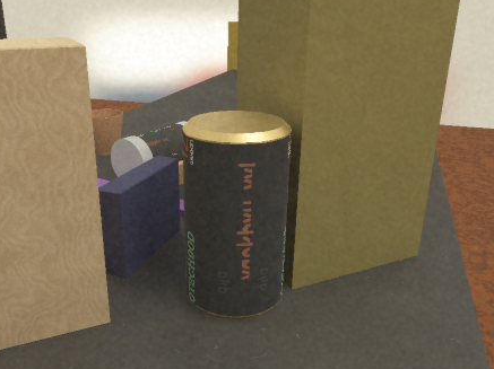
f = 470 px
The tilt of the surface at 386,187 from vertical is 0°.
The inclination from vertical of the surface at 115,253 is 0°.
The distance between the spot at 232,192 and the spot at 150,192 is 0.109 m.
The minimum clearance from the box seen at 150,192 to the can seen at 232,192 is 0.045 m.
